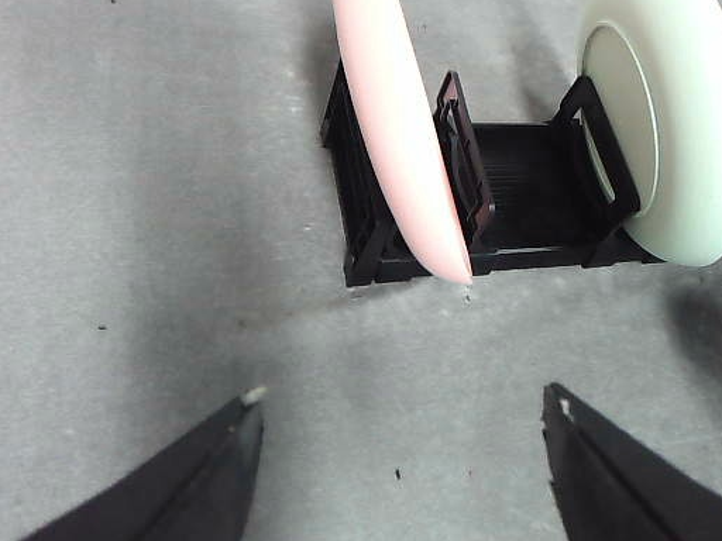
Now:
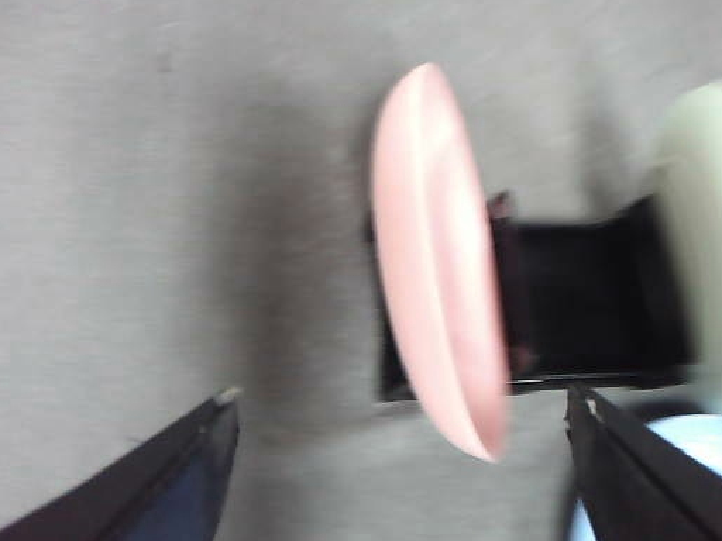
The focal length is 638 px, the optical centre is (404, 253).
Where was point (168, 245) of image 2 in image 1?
[126, 152]
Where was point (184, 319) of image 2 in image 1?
[147, 216]
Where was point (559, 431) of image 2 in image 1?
[524, 307]
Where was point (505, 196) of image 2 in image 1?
[452, 76]
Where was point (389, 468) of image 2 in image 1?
[365, 344]
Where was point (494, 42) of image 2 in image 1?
out of view
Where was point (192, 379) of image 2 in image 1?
[158, 271]
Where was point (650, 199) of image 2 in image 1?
[581, 80]
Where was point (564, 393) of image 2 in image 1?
[526, 274]
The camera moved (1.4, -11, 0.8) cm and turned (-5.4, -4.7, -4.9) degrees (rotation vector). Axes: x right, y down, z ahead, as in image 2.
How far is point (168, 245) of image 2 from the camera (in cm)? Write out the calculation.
Match in image 1: (126, 152)
Lens distortion: small
With the camera's turn undone = (126, 152) rotated by (5.4, 4.7, 4.9) degrees = (193, 72)
Parallax in y = 72 - 245 = -173 px
Pixels from centre = 72 - 253 = -181 px
Depth = (focal length * move down - pixels from centre * move ahead) / parallax = (638 * (-11) - (-181) * 0.8) / (-173) = (-7018 - (-144.8)) / (-173) = -6873.2 / (-173) = 39.7 cm
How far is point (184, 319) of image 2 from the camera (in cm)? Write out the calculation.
Match in image 1: (147, 216)
Lens distortion: small
With the camera's turn undone = (147, 216) rotated by (5.4, 4.7, 4.9) degrees = (210, 138)
Parallax in y = 138 - 319 = -181 px
Pixels from centre = 138 - 253 = -115 px
Depth = (focal length * move down - pixels from centre * move ahead) / parallax = (638 * (-11) - (-115) * 0.8) / (-181) = (-7018 - (-92)) / (-181) = -6926 / (-181) = 38.3 cm
